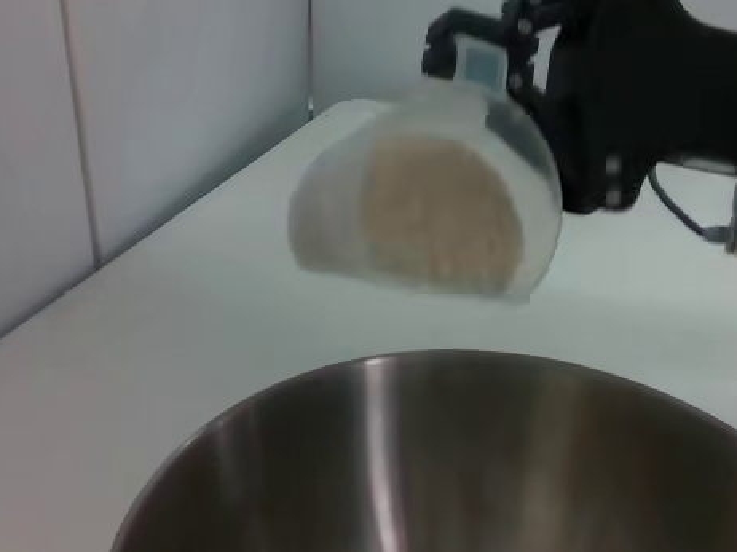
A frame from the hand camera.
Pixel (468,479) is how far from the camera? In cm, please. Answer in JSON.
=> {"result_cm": 37.7}
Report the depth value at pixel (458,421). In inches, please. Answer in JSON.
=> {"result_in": 14.7}
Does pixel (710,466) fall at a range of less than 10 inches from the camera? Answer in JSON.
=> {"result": false}
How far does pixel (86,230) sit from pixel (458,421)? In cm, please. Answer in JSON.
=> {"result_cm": 32.2}
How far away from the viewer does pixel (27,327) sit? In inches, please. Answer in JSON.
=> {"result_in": 21.6}
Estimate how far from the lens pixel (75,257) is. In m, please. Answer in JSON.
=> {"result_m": 0.598}
